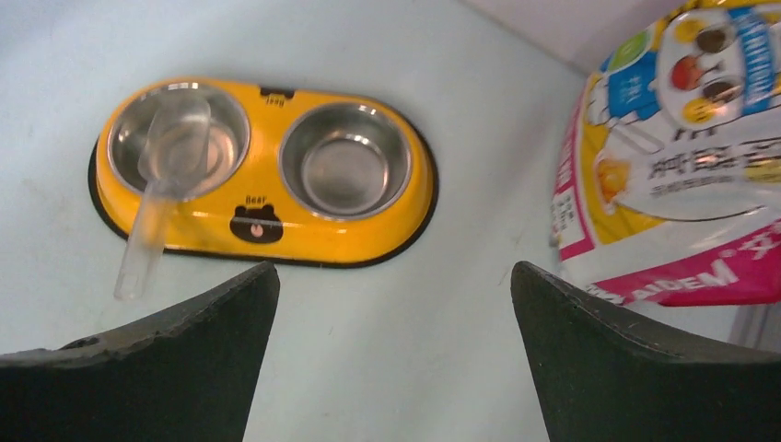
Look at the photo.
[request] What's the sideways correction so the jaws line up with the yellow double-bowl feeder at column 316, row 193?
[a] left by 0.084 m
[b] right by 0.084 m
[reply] [a]
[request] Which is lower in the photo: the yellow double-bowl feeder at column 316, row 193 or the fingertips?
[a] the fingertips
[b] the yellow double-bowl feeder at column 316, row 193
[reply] [a]
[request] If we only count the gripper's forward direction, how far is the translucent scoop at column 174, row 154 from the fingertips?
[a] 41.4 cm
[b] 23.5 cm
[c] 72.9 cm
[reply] [b]
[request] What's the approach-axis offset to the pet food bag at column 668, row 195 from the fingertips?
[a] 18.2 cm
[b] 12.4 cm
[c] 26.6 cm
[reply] [b]
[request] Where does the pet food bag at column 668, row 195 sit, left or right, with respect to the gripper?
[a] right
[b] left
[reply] [a]
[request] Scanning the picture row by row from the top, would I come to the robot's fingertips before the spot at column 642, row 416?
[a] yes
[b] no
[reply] [a]
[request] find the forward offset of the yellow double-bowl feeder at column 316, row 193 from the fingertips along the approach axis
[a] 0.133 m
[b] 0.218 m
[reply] [b]
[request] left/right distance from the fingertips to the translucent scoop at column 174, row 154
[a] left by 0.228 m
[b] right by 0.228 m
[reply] [a]
